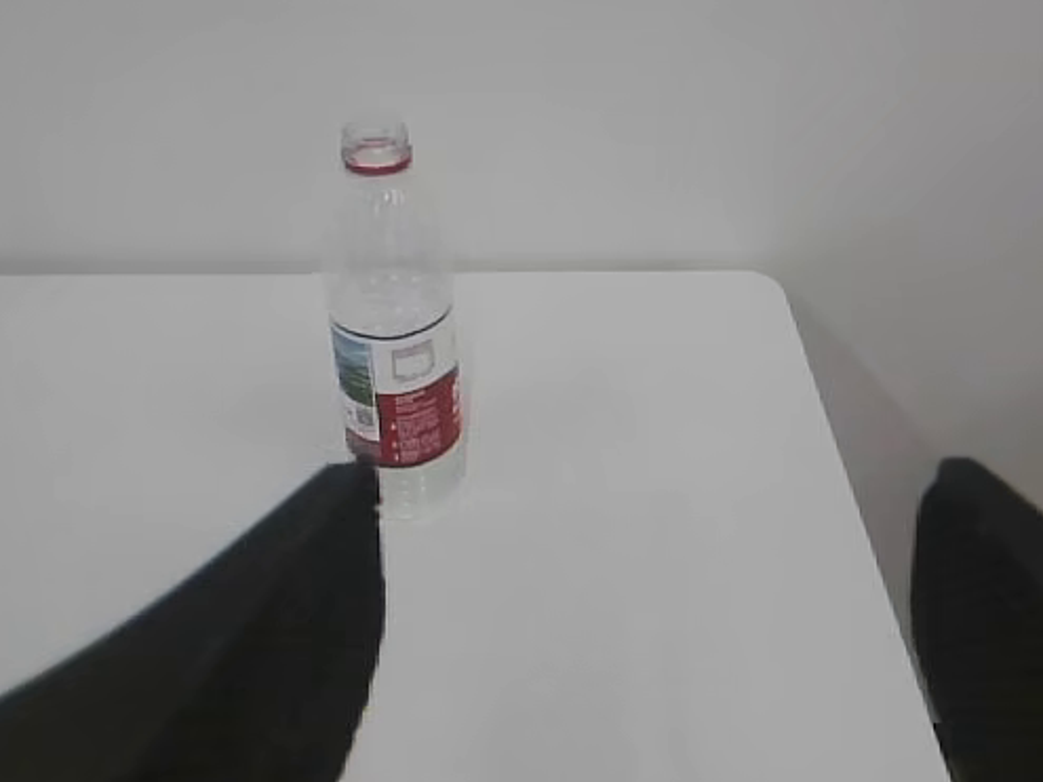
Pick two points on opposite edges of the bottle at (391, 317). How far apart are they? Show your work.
Physical span ≈ 5.7 cm
Edges: (332, 326), (451, 310)
Apparent span = √((451 - 332)² + (326 - 310)²) = 120 px
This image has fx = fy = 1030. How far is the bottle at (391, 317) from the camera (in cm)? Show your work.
Depth = focal length × physical span / apparent span = 1030 × 5.7 / 120 = 48.9 cm
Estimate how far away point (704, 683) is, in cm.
49.8
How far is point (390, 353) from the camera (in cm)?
50.6
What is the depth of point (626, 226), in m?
0.77
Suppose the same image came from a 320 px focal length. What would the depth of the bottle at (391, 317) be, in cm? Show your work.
Depth = focal length × physical span / apparent span = 320 × 5.7 / 120 = 15.2 cm
